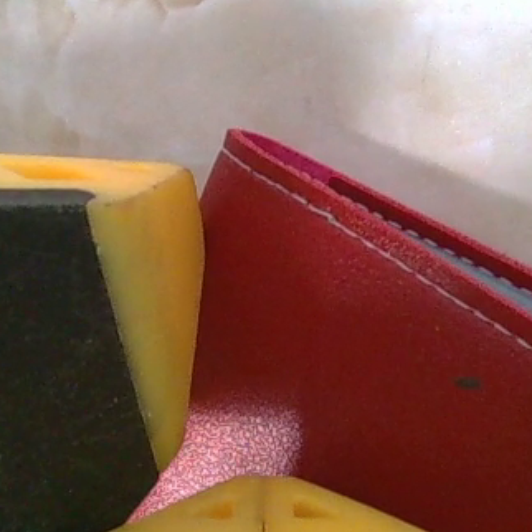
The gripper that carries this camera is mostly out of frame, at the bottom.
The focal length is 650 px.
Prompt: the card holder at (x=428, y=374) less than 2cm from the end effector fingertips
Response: No.

